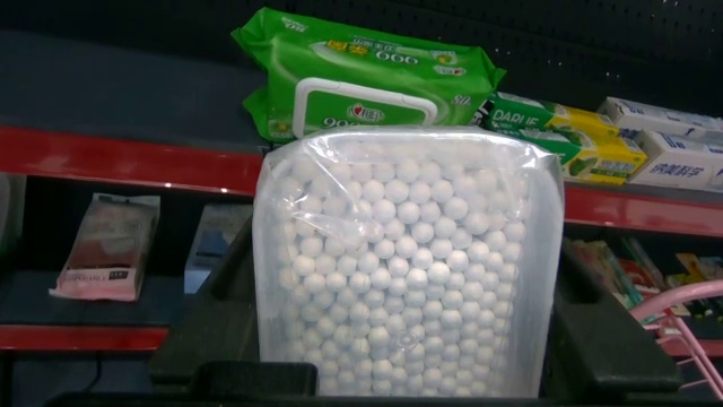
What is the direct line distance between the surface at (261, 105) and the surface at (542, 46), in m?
0.497
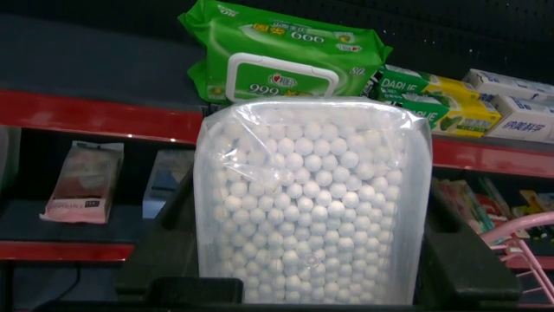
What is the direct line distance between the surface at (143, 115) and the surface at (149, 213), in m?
0.399
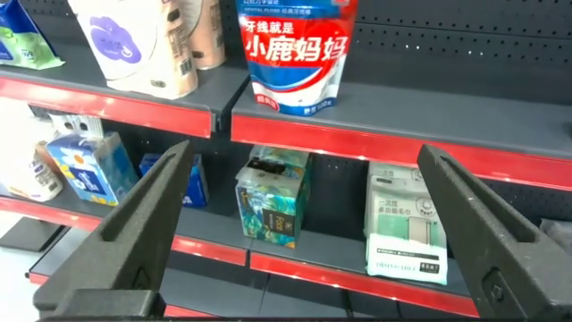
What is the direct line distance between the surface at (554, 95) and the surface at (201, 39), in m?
0.607
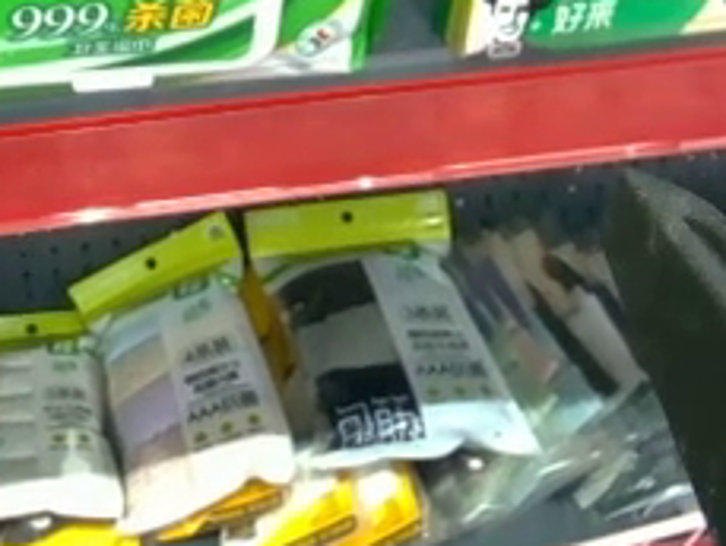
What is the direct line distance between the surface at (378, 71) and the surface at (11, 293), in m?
0.474
